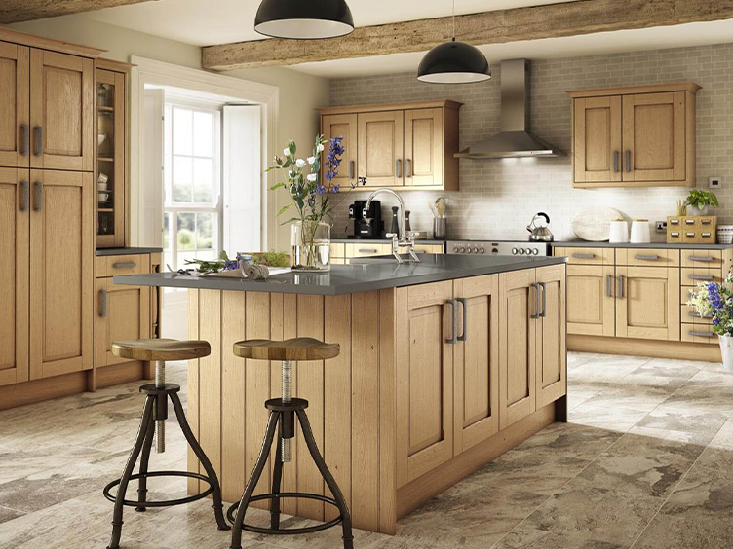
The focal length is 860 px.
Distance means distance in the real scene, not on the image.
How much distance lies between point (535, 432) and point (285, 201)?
4427 mm

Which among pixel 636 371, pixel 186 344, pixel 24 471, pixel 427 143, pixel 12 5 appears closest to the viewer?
pixel 186 344

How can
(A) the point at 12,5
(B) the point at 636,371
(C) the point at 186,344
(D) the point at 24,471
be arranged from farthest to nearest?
(B) the point at 636,371 > (A) the point at 12,5 > (D) the point at 24,471 > (C) the point at 186,344

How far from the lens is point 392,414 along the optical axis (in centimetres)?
315

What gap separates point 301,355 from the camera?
2.85 metres

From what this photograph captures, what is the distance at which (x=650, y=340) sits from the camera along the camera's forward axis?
7422 millimetres

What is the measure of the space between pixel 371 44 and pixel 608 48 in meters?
2.28

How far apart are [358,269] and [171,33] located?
3.82 meters

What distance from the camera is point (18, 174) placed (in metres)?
5.10

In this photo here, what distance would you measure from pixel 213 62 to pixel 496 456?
4501 millimetres

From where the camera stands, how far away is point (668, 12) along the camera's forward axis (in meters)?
5.59

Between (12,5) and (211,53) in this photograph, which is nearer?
(12,5)

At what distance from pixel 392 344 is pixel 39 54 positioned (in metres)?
3.35

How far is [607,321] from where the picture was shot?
24.5 ft

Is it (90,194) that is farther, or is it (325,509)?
(90,194)

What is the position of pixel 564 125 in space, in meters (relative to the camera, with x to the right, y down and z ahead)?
(1.85, -1.39, 8.08)

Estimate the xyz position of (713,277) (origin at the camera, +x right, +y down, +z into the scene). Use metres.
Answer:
(2.81, 0.03, 7.06)

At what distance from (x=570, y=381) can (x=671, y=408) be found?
3.31 ft

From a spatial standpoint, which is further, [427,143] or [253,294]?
[427,143]

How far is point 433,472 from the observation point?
364cm

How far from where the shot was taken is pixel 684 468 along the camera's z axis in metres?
4.07

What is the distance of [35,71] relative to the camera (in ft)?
17.0

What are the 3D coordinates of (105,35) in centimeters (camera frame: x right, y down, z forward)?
(-195, -179, 639)
